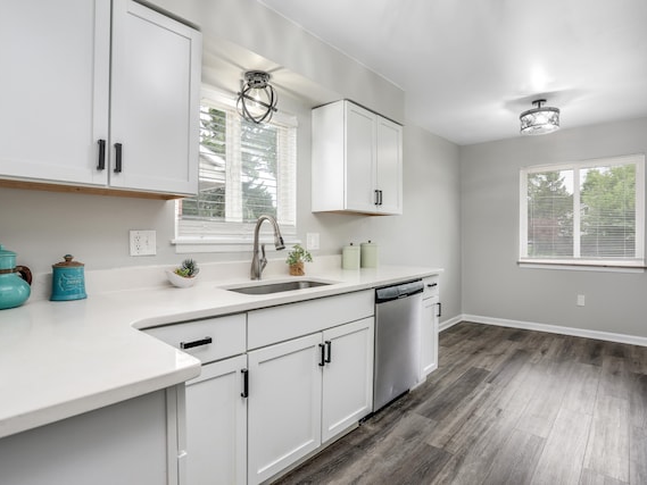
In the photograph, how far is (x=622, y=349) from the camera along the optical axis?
364 cm

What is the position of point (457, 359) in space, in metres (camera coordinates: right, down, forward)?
(1.26, 1.10, 3.36)

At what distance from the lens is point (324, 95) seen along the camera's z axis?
7.81ft

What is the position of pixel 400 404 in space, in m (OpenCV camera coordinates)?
(0.53, 1.11, 2.44)

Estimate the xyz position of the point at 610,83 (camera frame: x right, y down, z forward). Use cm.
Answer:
(227, -126, 285)

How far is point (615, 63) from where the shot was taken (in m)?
2.52

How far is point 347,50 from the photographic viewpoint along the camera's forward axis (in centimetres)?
235

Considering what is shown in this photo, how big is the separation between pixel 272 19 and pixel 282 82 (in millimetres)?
339

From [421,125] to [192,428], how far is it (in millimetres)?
3691

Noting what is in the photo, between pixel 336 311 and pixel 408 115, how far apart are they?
2545 millimetres

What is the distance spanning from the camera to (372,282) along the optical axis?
82.8 inches

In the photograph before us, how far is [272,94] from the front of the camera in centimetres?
209

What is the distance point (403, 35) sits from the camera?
7.21 ft

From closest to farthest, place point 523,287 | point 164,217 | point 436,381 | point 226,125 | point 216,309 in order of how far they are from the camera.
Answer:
1. point 216,309
2. point 164,217
3. point 226,125
4. point 436,381
5. point 523,287

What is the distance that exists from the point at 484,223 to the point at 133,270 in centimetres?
427

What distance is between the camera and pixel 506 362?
10.7 ft

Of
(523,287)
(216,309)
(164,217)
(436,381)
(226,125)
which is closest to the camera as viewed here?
(216,309)

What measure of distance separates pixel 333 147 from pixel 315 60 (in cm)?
57

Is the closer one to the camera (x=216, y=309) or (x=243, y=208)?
(x=216, y=309)

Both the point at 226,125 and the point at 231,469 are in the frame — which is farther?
the point at 226,125

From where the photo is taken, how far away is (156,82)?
1.49m

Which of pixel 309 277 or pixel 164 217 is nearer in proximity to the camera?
pixel 164 217

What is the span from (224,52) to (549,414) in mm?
2922
